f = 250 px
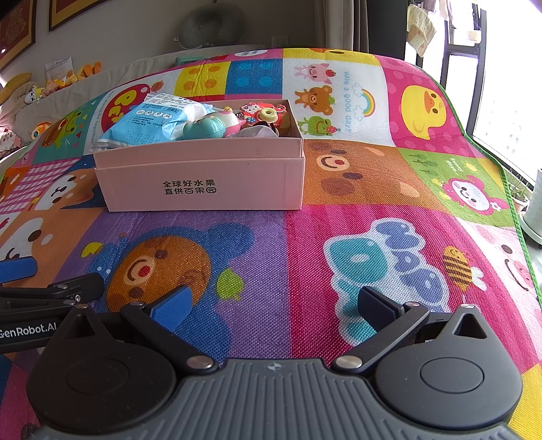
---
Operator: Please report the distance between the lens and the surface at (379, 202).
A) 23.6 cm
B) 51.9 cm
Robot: A
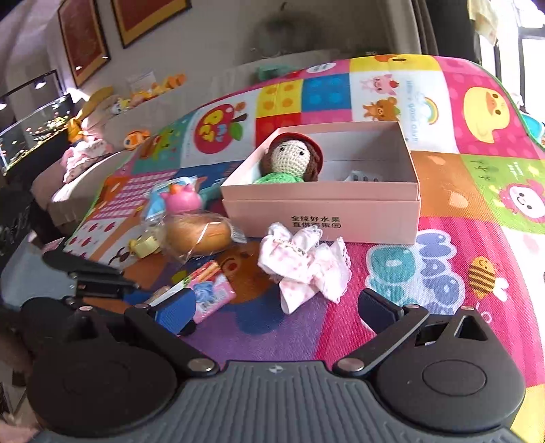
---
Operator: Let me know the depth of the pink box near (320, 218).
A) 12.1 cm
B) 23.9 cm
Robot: B
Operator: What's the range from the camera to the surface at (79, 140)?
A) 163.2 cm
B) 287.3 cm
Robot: A
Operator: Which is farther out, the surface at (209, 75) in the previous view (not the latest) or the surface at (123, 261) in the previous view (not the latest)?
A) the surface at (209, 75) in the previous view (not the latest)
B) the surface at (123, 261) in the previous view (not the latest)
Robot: A
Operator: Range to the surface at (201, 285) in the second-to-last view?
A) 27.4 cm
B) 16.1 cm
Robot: B
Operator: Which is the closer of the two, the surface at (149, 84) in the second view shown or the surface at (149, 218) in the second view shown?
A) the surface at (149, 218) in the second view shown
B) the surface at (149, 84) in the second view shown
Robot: A
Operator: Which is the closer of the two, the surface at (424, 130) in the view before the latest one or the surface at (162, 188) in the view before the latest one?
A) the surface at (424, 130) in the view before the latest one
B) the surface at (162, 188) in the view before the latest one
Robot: B
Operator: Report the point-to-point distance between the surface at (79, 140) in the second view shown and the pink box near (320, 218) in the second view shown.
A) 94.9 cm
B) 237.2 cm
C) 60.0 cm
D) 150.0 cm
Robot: B
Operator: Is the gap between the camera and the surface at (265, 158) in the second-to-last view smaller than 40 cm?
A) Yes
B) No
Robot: A
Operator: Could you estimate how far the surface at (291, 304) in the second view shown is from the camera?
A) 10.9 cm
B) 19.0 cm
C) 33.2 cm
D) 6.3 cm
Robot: B
